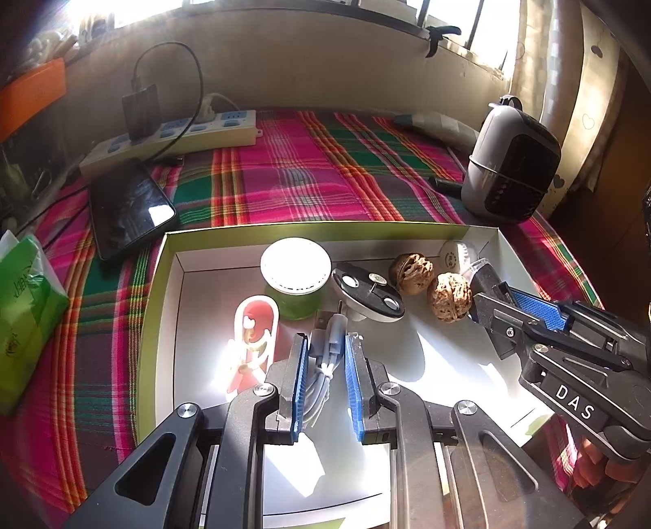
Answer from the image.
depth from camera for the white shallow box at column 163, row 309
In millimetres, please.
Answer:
Measured from the camera, the white shallow box at column 163, row 309 is 110 millimetres away.
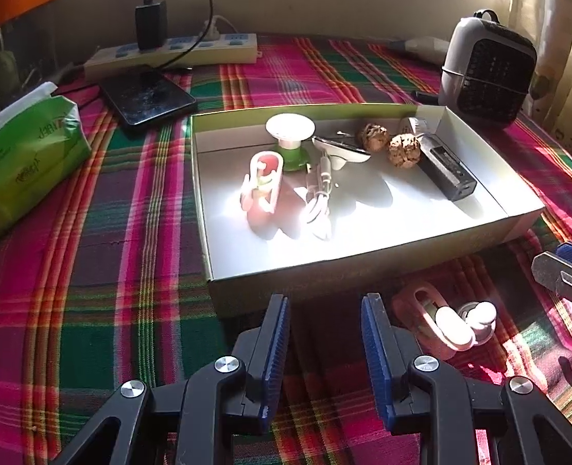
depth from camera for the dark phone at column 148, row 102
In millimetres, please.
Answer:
Measured from the camera, the dark phone at column 148, row 102 is 287 millimetres away.
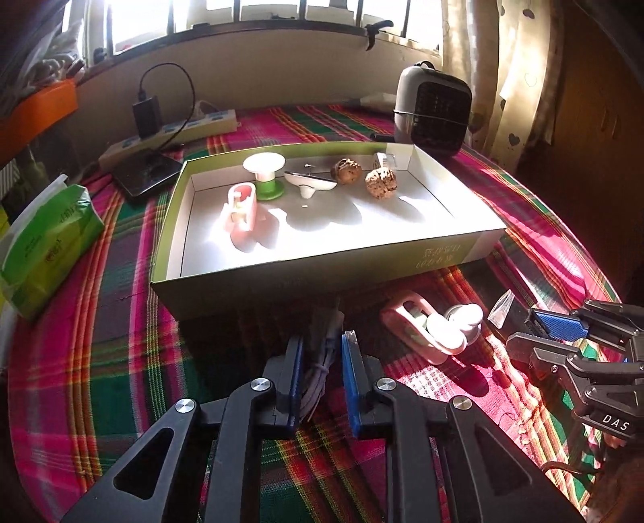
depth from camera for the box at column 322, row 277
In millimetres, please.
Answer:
Measured from the camera, the box at column 322, row 277 is 134 millimetres away.
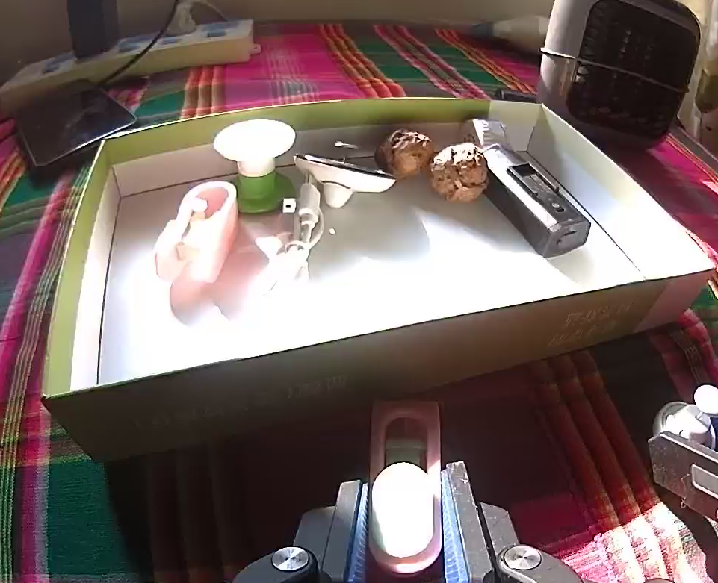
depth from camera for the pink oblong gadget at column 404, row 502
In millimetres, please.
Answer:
Measured from the camera, the pink oblong gadget at column 404, row 502 is 98 millimetres away.
